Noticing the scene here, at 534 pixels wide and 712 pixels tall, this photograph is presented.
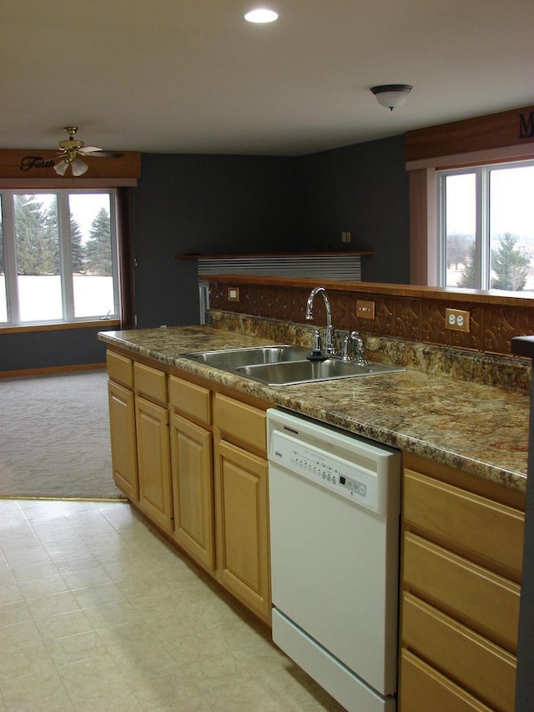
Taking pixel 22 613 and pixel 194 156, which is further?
pixel 194 156

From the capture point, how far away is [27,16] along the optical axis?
3.30m

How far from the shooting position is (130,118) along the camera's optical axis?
609 centimetres

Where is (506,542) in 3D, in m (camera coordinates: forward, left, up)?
(1.58, -0.50, -0.39)

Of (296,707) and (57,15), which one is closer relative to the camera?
(296,707)

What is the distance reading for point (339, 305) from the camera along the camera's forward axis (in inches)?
131

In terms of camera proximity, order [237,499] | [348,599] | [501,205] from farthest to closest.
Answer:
[501,205], [237,499], [348,599]

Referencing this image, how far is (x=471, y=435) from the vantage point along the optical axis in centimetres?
188

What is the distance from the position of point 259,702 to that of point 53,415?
4.45m

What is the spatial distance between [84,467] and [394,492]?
332 centimetres

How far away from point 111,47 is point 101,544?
2485mm

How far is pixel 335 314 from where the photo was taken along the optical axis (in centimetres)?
335

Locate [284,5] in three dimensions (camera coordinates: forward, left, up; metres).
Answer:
(3.26, -0.08, 1.51)

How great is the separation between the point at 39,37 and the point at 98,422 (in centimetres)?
321

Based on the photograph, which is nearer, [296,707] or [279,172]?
[296,707]

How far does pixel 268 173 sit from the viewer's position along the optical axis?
9.18 meters

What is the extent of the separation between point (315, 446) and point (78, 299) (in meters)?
7.00

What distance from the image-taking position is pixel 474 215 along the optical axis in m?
6.85

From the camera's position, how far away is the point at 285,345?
3.56 m

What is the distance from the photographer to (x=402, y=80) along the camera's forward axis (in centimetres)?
484

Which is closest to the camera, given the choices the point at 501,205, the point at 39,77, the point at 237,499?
the point at 237,499

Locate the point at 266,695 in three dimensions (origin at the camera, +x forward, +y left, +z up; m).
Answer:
(2.38, 0.00, -1.06)

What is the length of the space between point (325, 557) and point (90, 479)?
2.70 meters
